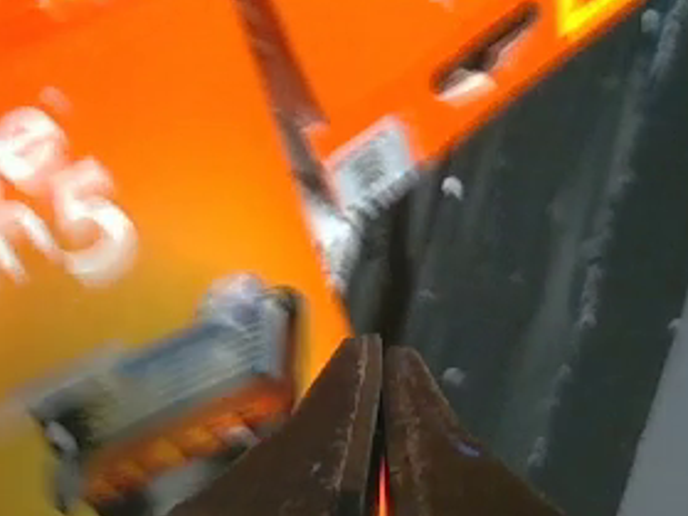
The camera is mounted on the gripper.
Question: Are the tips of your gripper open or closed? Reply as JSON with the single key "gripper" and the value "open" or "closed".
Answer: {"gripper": "closed"}

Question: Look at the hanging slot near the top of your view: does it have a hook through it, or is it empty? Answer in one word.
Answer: Empty

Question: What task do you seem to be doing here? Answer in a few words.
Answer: Picking up packaged items

Question: Between the spot seen at <561, 216> and point <319, 82>, what's the distance? Answer in cm. Answer in JSON.
Answer: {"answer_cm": 11.5}

